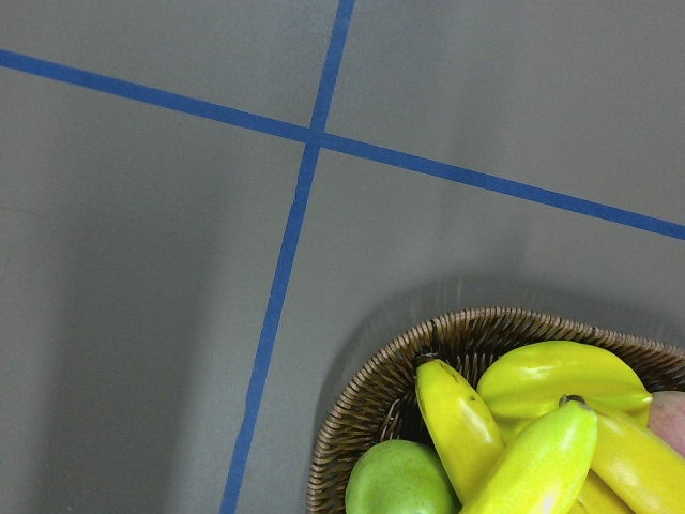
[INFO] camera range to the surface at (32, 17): 30.4 centimeters.
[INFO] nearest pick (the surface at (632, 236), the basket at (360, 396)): The basket at (360, 396).
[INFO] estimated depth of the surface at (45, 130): 30.7 centimeters.
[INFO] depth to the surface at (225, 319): 32.4 centimeters.
